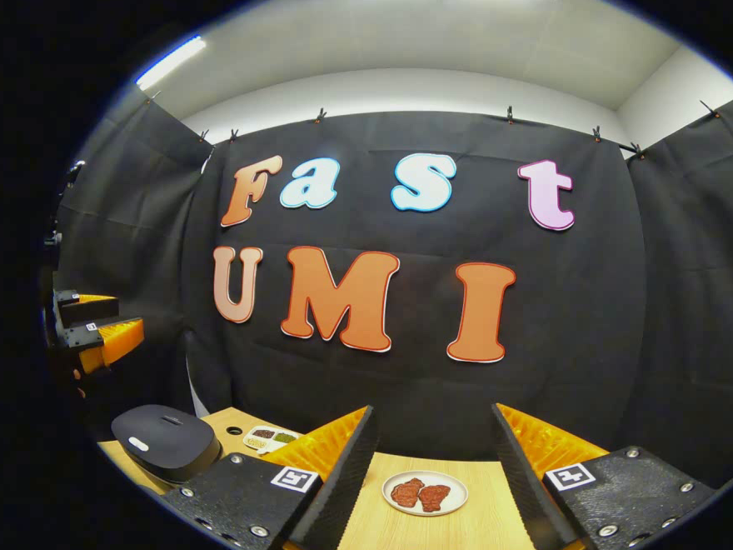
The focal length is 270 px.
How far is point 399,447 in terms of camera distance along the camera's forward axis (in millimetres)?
649

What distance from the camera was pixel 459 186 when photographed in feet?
2.398

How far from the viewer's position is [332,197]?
836 mm

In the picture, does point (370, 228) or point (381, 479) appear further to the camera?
point (370, 228)

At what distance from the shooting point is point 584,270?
581 millimetres

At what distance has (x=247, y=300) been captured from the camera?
2.869ft

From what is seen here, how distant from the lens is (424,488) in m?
0.428

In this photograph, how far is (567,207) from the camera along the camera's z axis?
0.631 m

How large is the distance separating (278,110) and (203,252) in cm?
97.4

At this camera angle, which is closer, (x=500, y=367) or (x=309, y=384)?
(x=500, y=367)

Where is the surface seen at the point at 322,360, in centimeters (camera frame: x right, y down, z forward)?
(-14.1, 28.3, 76.1)

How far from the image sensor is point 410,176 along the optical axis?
2.555 feet

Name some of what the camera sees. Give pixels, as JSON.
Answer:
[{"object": "table", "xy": [471, 529]}]

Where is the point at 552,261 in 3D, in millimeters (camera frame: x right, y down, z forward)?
(512, -52, 615)

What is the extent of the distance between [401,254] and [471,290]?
220 millimetres

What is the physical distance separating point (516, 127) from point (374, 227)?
0.677m

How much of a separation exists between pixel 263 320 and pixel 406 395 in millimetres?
525
